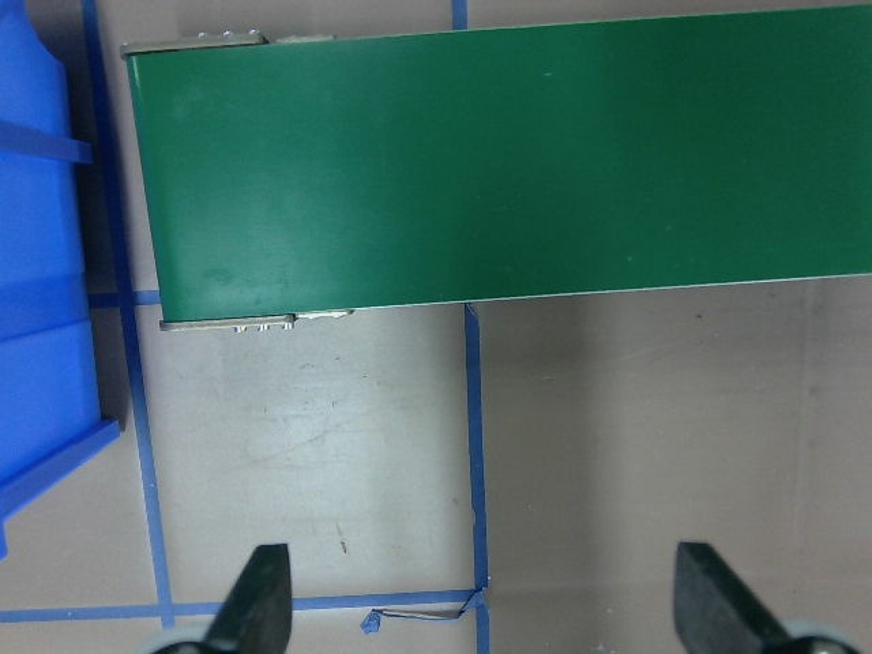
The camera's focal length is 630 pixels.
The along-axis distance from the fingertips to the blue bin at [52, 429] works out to 0.220 metres.
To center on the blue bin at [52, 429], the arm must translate left.
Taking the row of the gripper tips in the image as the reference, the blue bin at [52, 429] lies above it.
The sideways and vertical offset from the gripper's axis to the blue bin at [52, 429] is 0.248 metres left and 0.027 metres down.
